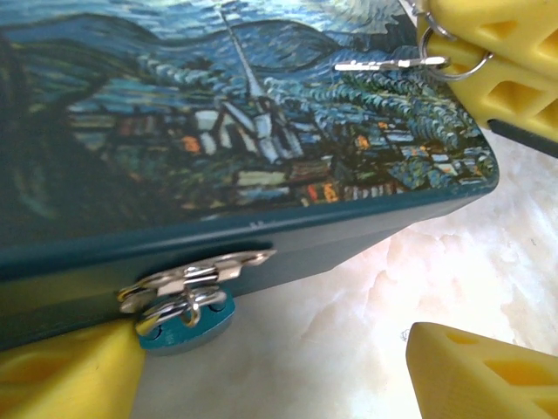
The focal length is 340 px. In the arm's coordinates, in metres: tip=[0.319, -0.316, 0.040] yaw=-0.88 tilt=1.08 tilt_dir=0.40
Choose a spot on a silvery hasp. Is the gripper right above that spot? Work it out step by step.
Silvery hasp: at (196, 278)
Spot straight below the gripper: (239, 352)
Offset right in the image ≈ -0.031 m
Offset up in the image ≈ 0.002 m
Image right, in the arm's axes = (cos(yaw), sin(yaw)) = (cos(-0.88), sin(-0.88)) = (0.637, -0.771)
Image up, in the arm's axes = (-sin(yaw), cos(yaw)) = (0.771, 0.637)
Move = offset right × image right + offset up × image up = -0.031 × (0.637, -0.771) + 0.002 × (0.771, 0.637) = (-0.018, 0.025) m
New position = tip + move = (0.319, -0.316) + (-0.018, 0.025) = (0.301, -0.291) m
Distance to move = √((-0.018)² + 0.025²) = 0.031 m
Lined up (within 0.02 m)? 0.031 ≥ 0.02, so no
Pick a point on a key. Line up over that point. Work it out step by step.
Key: at (392, 63)
Spot straight below the gripper: (239, 352)
Offset right in the image ≈ 0.005 m
Offset up in the image ≈ 0.057 m
Image right, in the arm's axes = (cos(yaw), sin(yaw)) = (cos(-0.88), sin(-0.88)) = (0.637, -0.771)
Image up, in the arm's axes = (-sin(yaw), cos(yaw)) = (0.771, 0.637)
Move = offset right × image right + offset up × image up = 0.005 × (0.637, -0.771) + 0.057 × (0.771, 0.637) = (0.047, 0.032) m
New position = tip + move = (0.319, -0.316) + (0.047, 0.032) = (0.366, -0.284) m
Distance to move = √(0.047² + 0.032²) = 0.057 m
Lined up before the move (within 0.02 m)? 0.057 ≥ 0.02, so no
